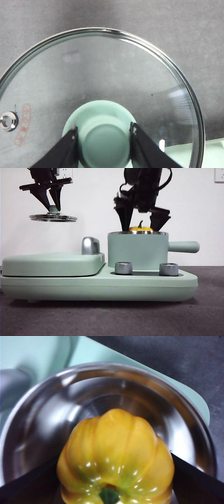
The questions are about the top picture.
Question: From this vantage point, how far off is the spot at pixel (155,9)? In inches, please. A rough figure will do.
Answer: About 16 in.

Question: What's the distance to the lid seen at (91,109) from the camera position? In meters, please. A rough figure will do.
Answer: It's 0.12 m away.

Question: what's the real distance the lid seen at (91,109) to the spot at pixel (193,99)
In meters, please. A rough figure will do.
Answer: Somewhere around 0.10 m.

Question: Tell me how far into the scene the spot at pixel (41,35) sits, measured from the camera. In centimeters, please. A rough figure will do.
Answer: That's 38 cm.

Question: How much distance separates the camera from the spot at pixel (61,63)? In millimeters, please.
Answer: The spot at pixel (61,63) sits about 173 mm away.

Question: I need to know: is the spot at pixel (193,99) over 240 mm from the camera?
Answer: no

